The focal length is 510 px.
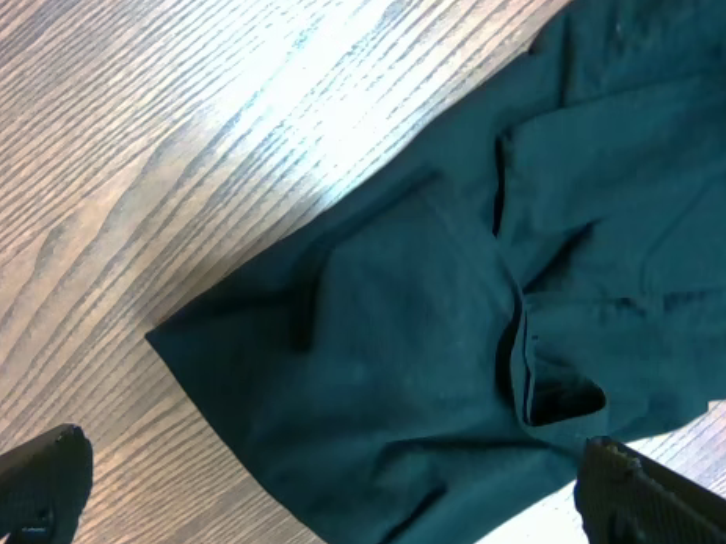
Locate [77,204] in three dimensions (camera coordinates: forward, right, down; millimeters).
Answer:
(283, -164, -39)

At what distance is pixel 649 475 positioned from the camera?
78 millimetres

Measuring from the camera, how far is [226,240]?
0.297 metres

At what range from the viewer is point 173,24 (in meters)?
0.275

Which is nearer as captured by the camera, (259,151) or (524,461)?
(259,151)

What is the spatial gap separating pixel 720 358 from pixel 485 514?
185mm

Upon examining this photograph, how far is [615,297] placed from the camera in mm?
324

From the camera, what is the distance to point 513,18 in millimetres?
298

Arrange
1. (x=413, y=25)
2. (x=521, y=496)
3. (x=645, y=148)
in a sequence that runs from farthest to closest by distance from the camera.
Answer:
1. (x=521, y=496)
2. (x=645, y=148)
3. (x=413, y=25)

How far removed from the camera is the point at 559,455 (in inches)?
13.27

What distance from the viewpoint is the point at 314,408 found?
0.311 m

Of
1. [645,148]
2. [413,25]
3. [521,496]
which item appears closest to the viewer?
[413,25]

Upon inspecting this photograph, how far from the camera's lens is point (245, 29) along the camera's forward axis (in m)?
0.280

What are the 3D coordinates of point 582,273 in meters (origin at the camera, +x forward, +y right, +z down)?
(0.319, 0.134, 0.001)

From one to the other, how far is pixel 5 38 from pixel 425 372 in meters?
0.303

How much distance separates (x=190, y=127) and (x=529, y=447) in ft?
0.945

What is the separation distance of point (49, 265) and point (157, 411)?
108 millimetres

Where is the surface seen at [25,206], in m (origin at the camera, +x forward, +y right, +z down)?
(0.279, -0.192, -0.038)

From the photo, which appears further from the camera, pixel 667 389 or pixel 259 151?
pixel 667 389

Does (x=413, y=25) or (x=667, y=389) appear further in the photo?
(x=667, y=389)

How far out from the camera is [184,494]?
1.046 feet

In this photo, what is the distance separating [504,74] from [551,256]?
0.370 ft

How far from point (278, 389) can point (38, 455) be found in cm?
23.4
